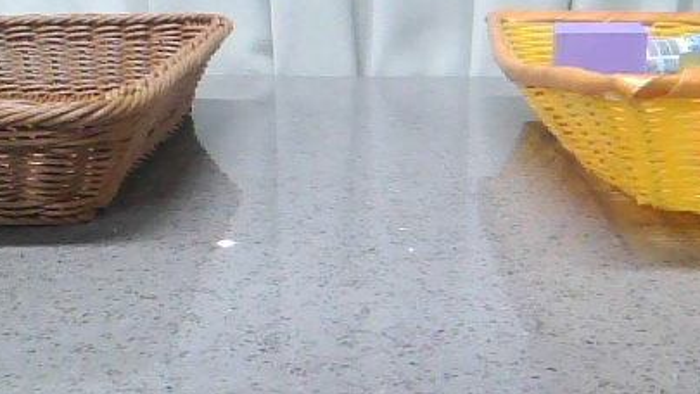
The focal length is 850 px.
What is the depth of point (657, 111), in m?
0.333
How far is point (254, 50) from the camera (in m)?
0.828
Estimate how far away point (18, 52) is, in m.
0.669
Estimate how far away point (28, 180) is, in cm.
39.1
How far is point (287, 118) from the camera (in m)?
0.851
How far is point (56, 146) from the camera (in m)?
0.372
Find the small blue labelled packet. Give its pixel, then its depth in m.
(661, 56), 0.640 m
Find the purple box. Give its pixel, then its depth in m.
(604, 45), 0.568 m
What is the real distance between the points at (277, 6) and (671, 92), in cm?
57.1
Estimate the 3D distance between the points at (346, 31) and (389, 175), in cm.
14.5
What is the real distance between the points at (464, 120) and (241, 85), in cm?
22.7
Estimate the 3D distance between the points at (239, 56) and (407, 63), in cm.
16.4
